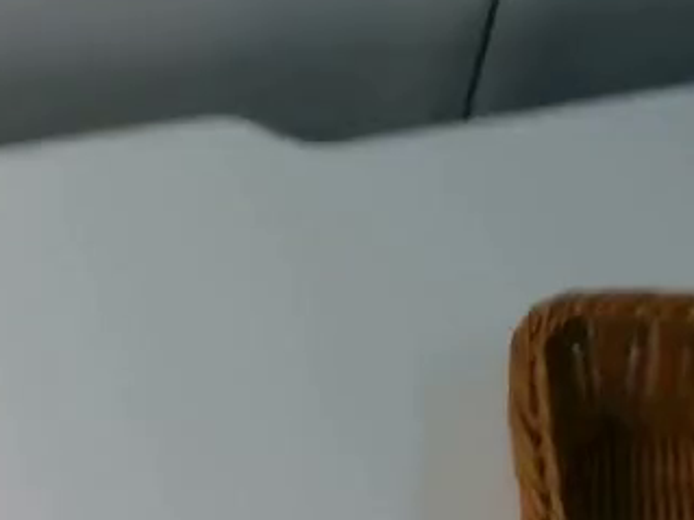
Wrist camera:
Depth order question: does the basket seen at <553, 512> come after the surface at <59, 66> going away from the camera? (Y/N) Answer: N
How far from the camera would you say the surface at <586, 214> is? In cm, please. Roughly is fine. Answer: 69 cm
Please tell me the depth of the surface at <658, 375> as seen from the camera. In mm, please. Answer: 585 mm
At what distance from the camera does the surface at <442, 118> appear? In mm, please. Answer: 782 mm
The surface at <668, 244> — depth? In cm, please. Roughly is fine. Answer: 68 cm
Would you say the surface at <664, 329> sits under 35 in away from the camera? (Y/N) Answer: Y
